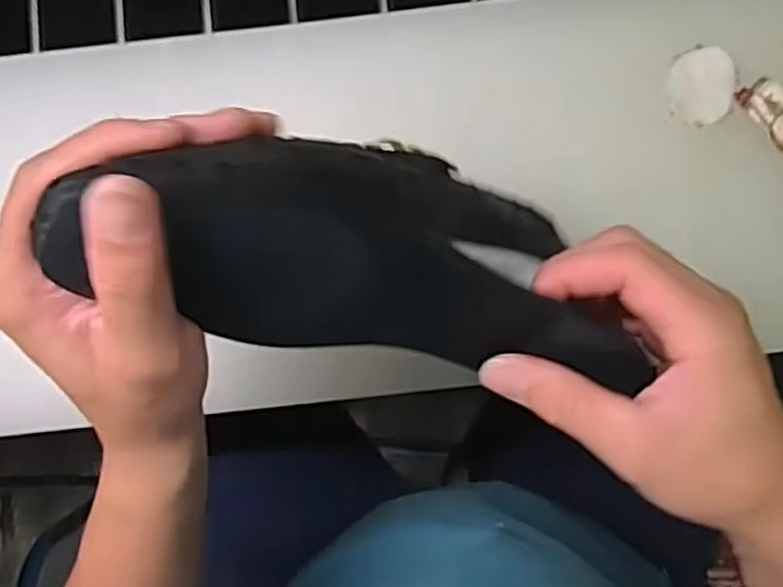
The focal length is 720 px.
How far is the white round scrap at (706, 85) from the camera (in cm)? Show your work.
Edges: (702, 46), (701, 125)
Actual span across the line of sight ~ 4.8 cm
Span in the image = sqrt((702 - 701)**2 + (125 - 46)**2) = 79 px
Depth = focal length * actual span / span in the image = 720 * 4.8 / 79 = 43.7 cm
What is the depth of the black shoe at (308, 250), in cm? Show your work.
Edges: (31, 234), (617, 314)
Actual span across the line of sight ~ 24.6 cm
Span in the image = sqrt((617 - 31)**2 + (314 - 234)**2) = 591 px
Depth = focal length * actual span / span in the image = 720 * 24.6 / 591 = 30.0 cm
